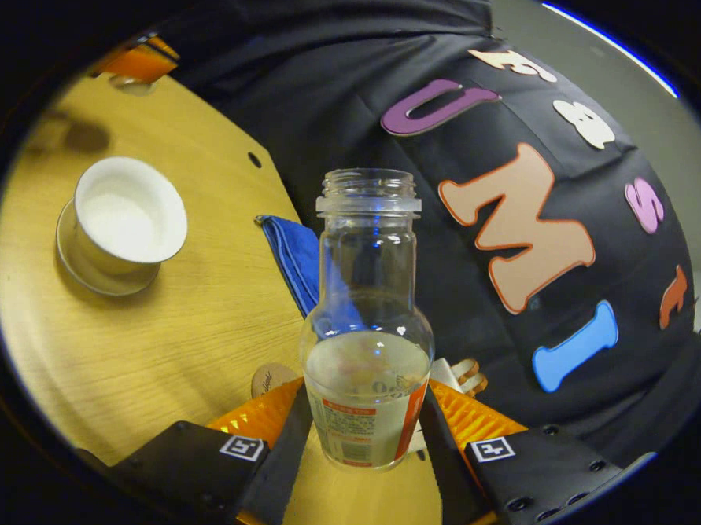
(1) Depth estimate for the spot at (281, 194), please. Answer in a sentence.
Solution: The camera is separated from the spot at (281, 194) by 64.8 cm.
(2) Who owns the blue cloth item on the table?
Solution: Can't tell from the photo
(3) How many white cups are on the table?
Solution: There is one white cup on the table.
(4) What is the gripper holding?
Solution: A clear bottle with no cap
